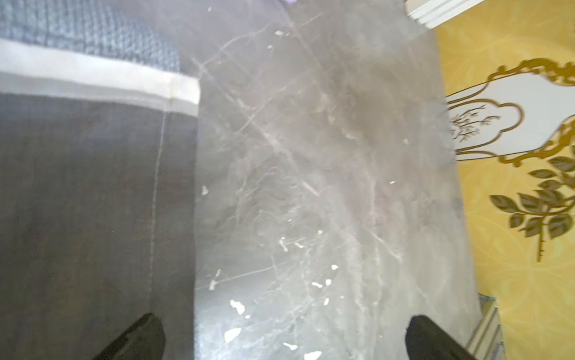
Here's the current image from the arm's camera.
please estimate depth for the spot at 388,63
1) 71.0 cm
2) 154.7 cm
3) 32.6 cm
3)
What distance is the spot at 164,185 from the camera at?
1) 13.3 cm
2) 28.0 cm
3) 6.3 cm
1)
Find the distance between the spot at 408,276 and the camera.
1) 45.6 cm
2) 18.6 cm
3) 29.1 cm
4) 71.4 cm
3)
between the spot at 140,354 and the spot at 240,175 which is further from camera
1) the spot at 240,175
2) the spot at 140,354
1)
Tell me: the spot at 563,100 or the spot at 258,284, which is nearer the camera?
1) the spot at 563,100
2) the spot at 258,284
2)
